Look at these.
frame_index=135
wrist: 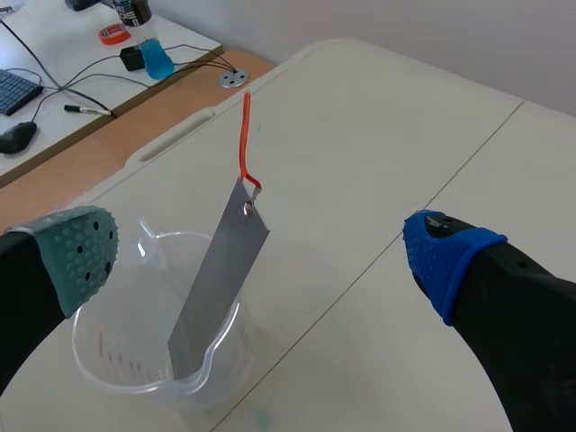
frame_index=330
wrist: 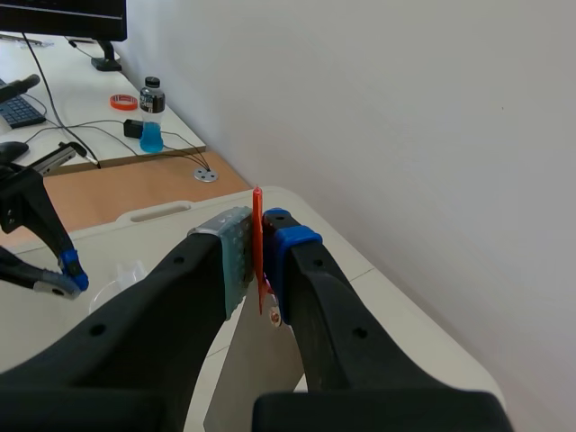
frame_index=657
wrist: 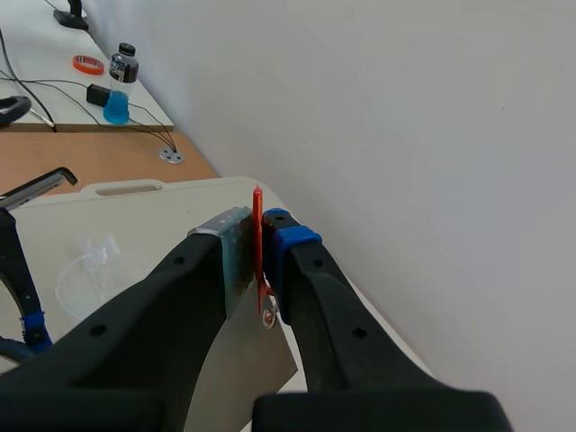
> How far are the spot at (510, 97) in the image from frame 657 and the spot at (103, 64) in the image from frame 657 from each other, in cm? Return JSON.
{"answer_cm": 126.6}
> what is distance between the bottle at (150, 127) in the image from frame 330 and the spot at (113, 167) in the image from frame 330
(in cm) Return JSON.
{"answer_cm": 16.7}
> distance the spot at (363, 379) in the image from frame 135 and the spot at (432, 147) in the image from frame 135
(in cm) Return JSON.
{"answer_cm": 22.8}
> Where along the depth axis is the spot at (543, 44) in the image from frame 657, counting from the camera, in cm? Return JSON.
{"answer_cm": 49.5}
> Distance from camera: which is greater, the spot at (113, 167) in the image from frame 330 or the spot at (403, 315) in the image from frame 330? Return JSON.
{"answer": "spot at (113, 167) in the image from frame 330"}
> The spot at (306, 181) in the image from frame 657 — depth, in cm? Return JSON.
{"answer_cm": 83.6}
